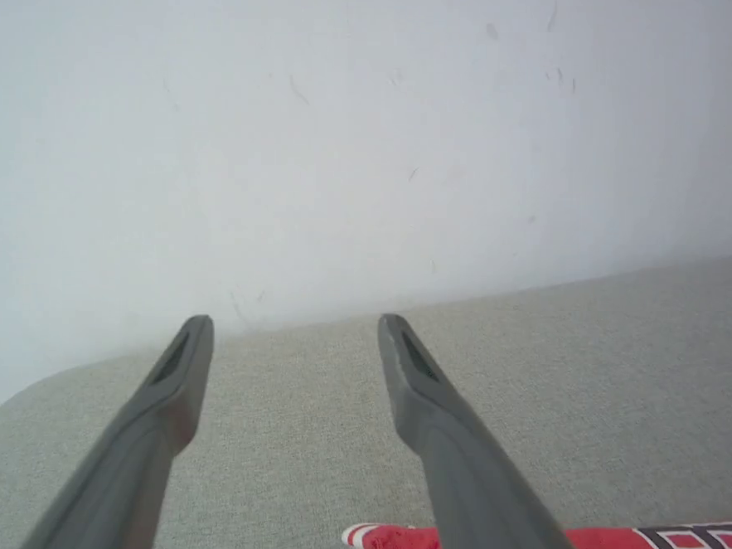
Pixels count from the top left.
Which is farther out, pixel x=239, y=183 or pixel x=624, y=157? Tell me briefly.

Pixel x=624, y=157 sits farther back.

What's the range from the camera to pixel x=226, y=500? Tell me briefly.

Approximately 257mm.

What distance is there between pixel x=395, y=451 and pixel x=226, y=500? Tell me briefly.

roughly 115mm

Guess how far pixel x=248, y=303 is from the lens. Tell me briefly.

It's roughly 515mm from the lens.

Of the two, pixel x=395, y=451 and pixel x=235, y=187, which is closest to the camera? Tell me briefly.

Pixel x=395, y=451 is closest.

How far off is pixel x=452, y=325 from pixel x=239, y=183? Tell me briefly.

About 269mm apart.

For the log: distance between pixel x=248, y=303 and pixel x=624, y=157? Tell me briefly.

Around 497mm.

